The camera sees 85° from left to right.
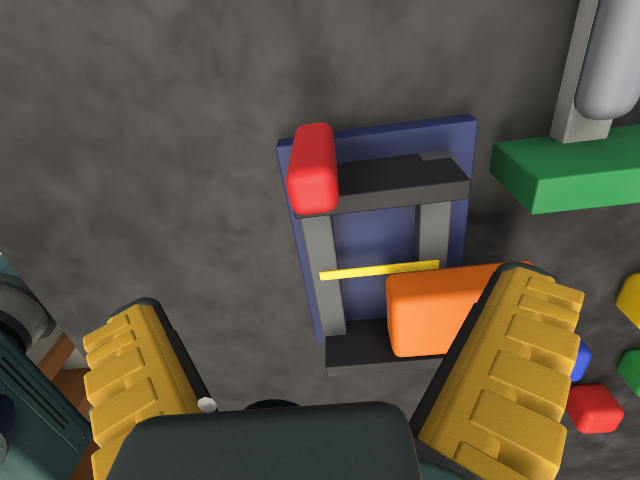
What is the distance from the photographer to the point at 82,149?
12.05 inches

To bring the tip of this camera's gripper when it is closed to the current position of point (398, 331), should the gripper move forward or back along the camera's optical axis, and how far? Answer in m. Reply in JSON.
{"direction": "forward", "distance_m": 0.178}

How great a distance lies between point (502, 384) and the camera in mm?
78

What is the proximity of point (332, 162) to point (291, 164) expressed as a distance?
0.074ft

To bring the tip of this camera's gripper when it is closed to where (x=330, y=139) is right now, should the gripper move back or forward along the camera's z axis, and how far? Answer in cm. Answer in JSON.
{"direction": "forward", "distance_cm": 9.7}

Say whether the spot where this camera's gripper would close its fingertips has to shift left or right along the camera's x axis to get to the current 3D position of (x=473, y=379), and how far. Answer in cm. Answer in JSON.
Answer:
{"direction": "right", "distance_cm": 3.3}

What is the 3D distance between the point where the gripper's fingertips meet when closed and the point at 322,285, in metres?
0.210

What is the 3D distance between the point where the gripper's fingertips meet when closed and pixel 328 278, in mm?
200

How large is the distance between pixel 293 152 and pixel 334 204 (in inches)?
1.76

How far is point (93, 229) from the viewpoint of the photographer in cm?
35.2

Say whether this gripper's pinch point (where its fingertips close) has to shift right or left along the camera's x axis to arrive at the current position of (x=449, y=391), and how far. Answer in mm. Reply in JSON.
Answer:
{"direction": "right", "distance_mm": 27}

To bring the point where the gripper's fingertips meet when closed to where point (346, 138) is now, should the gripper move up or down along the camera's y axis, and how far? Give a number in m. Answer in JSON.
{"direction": "up", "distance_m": 0.106}

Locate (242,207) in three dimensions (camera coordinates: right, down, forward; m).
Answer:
(-0.075, -0.031, 0.337)

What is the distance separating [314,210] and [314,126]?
0.268 feet

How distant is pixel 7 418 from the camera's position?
43.4 centimetres

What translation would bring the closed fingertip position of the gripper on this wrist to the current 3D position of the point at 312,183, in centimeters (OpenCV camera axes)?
(-0.6, -5.5, 5.4)

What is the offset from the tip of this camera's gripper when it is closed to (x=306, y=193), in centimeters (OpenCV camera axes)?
(-0.9, -5.1, 5.7)

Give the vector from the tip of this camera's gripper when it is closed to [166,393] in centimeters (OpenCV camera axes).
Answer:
(-4.0, 1.2, -4.0)

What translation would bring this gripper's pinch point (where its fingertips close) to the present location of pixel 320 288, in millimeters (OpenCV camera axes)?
(-1, 21, 211)

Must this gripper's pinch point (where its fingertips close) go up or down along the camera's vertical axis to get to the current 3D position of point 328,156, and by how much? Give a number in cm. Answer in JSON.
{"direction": "up", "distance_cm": 7.3}
